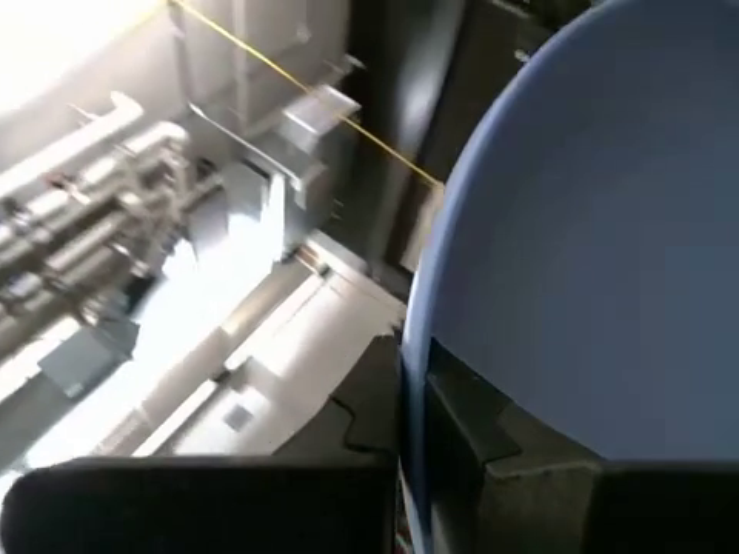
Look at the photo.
(1) Between the spot at pixel x=240, y=254 and the spot at pixel x=664, y=119, which is nearer the lens?
Solution: I'd say the spot at pixel x=664, y=119.
(2) What distance separates the spot at pixel x=160, y=331 from the camera?
Solution: The spot at pixel x=160, y=331 sits about 326cm away.
(3) What depth would a depth sensor at the camera report for the spot at pixel x=40, y=219?
Solution: That's 216cm.
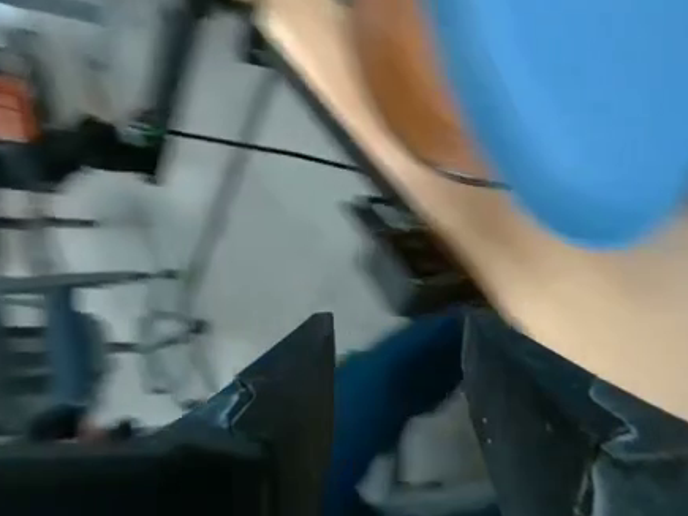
(4) Between the spot at pixel x=650, y=246 and the spot at pixel x=34, y=46, which is nearer the lens?
Solution: I'd say the spot at pixel x=650, y=246.
(5) What distance separates the spot at pixel x=283, y=171 from the camera?
Solution: The spot at pixel x=283, y=171 sits about 180cm away.
(6) What depth would a depth sensor at the camera report for the spot at pixel x=298, y=442?
Solution: That's 7cm.
